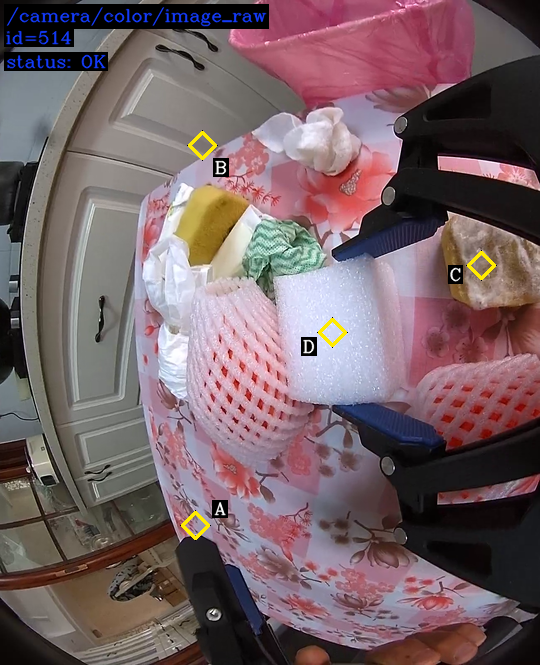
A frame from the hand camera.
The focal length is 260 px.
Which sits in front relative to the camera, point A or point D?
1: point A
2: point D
2
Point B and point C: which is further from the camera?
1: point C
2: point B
2
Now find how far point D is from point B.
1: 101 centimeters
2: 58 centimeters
2
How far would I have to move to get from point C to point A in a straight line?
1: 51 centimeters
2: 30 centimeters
1
